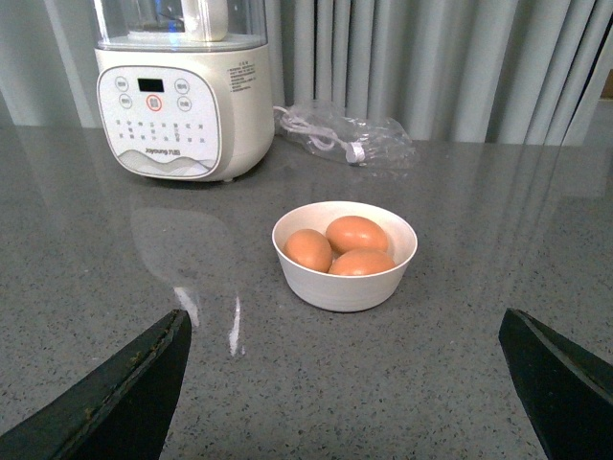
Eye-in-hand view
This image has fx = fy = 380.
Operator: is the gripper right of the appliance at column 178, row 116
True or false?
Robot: true
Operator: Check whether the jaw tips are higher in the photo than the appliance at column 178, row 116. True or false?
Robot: false
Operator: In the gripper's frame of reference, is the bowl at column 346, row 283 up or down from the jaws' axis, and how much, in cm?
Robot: down: 9.5 centimeters
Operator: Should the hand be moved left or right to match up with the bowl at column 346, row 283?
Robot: right
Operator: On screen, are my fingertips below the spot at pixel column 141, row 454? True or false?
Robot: false
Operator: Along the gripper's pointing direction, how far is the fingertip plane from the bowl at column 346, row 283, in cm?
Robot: 14.2 centimeters
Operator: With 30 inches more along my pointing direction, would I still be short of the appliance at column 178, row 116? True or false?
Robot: false
